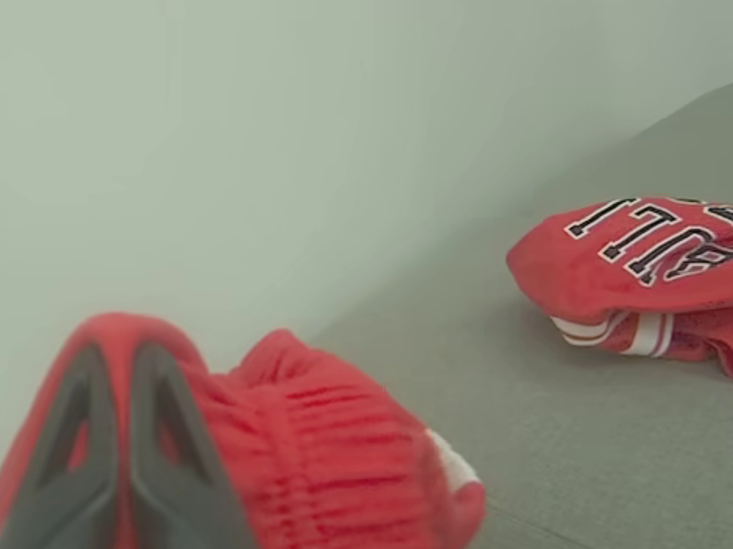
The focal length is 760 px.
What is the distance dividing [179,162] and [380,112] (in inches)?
11.70

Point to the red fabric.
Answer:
[340, 496]

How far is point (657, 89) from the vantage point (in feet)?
5.006

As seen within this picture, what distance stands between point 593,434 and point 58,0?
51.6cm

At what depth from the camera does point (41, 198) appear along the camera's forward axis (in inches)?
24.47

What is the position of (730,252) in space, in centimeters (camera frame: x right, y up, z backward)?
(23.3, 1.3, -58.5)

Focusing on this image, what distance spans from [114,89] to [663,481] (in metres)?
0.511

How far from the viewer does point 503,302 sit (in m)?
0.702

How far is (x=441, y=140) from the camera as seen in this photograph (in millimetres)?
1055

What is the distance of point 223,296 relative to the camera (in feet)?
2.679

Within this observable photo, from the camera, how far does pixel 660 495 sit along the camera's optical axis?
486 mm

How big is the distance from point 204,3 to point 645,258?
0.432m

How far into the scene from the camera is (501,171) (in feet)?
3.913

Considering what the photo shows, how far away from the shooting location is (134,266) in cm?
71.6

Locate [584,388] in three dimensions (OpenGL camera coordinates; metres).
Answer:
(0.143, -0.078, -0.573)
